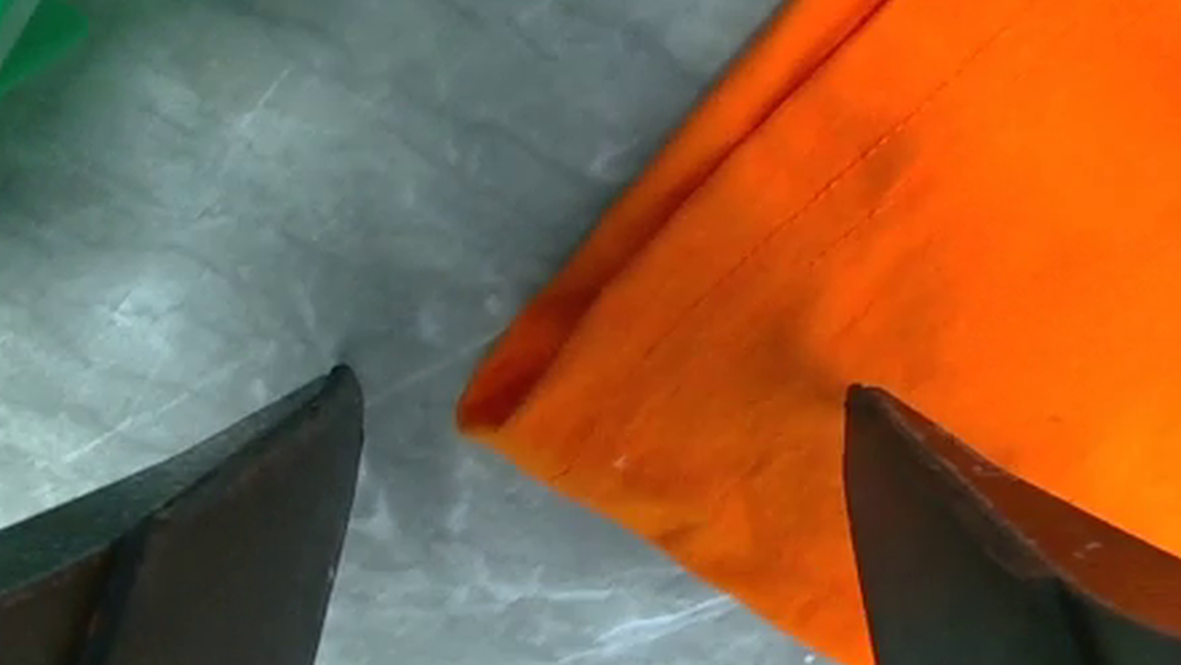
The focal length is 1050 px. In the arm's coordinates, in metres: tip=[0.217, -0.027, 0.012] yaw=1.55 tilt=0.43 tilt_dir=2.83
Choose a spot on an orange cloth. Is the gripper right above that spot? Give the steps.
Orange cloth: pixel (1104, 164)
Spot straight below the gripper: (598, 399)
Offset right in the image ≈ 0.068 m
Offset up in the image ≈ 0.033 m
Image right, in the arm's axes = (cos(yaw), sin(yaw)) = (cos(1.55), sin(1.55)) = (0.021, 1.000)
Image up, in the arm's axes = (-sin(yaw), cos(yaw)) = (-1.000, 0.021)
Move = offset right × image right + offset up × image up = 0.068 × (0.021, 1.000) + 0.033 × (-1.000, 0.021) = (-0.032, 0.069) m
New position = tip + move = (0.217, -0.027) + (-0.032, 0.069) = (0.185, 0.042) m
Distance to move = √((-0.032)² + 0.069²) = 0.076 m
Lined up (within 0.02 m)? 0.076 ≥ 0.02, so no
